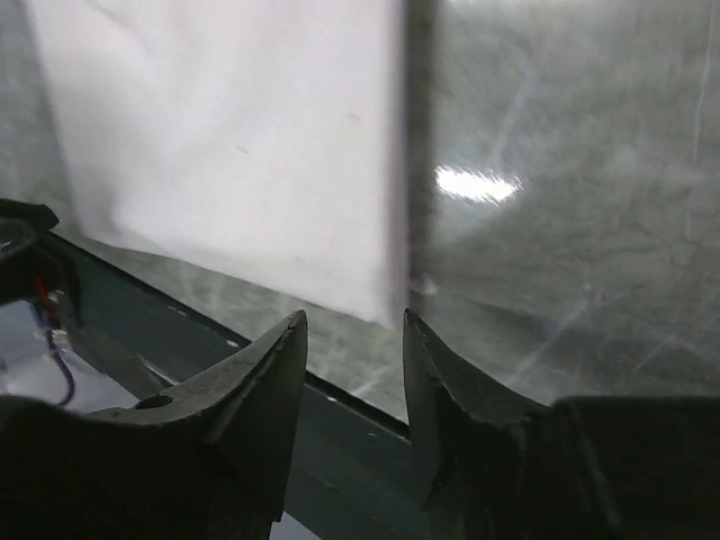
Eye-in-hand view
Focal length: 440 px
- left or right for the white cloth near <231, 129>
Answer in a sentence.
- Relative to the end effector, the white cloth near <231, 129> falls on the left.
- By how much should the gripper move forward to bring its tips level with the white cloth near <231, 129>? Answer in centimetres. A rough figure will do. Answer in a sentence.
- Depth-wise, along the approach, the white cloth near <231, 129> lies in front of the fingers by 10 centimetres.
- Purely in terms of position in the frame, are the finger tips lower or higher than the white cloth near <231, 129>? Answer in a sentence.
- In the frame, the finger tips appear lower than the white cloth near <231, 129>.
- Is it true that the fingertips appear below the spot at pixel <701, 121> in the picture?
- Yes.
